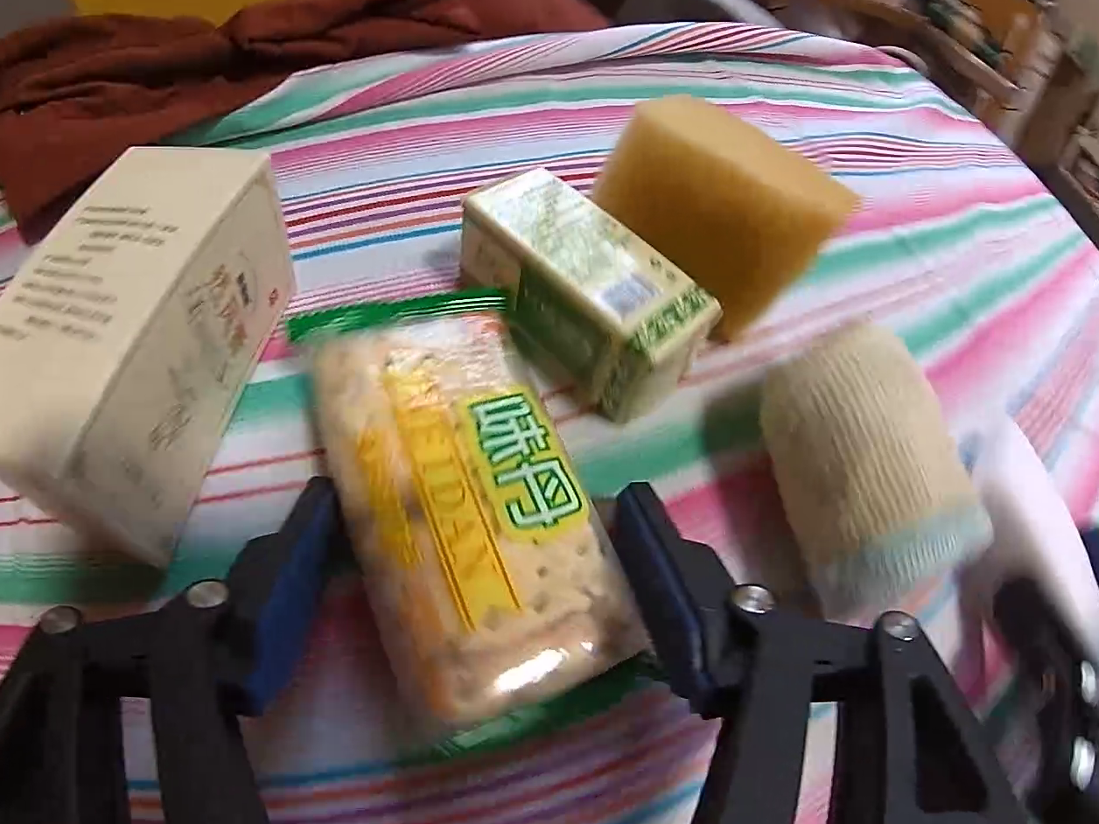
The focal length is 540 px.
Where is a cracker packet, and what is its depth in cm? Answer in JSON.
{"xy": [473, 507], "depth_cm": 10.0}
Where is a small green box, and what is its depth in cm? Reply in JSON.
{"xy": [587, 297], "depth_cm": 12.8}
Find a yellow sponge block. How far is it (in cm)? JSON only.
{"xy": [718, 210], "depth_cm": 13.5}
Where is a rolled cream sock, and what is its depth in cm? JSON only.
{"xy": [867, 464], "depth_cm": 9.4}
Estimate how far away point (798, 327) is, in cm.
16.4
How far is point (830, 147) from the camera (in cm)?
24.2
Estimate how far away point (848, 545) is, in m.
0.09
